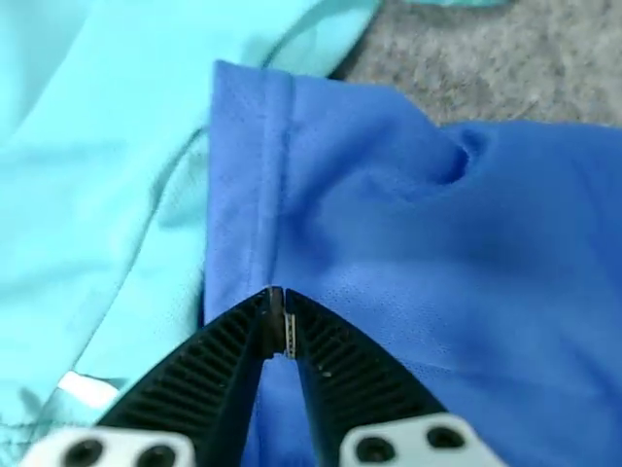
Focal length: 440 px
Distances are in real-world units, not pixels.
distance from the spot at (324, 327) to the spot at (402, 231) is roughly 0.037 m
The z-distance from the camera to the spot at (164, 161) is 0.124 m.
The distance from the camera to the spot at (543, 322) is 0.137 m.
The direct distance between the spot at (617, 66) and the spot at (348, 243) works out to 0.091 m.
The spot at (128, 306) and the spot at (324, 327) differ in depth, and the closer of them is the spot at (324, 327).
Measured from the camera, the spot at (402, 231) is 0.125 m away.
The vector from the spot at (128, 306) to the spot at (164, 161) has a length of 0.046 m.
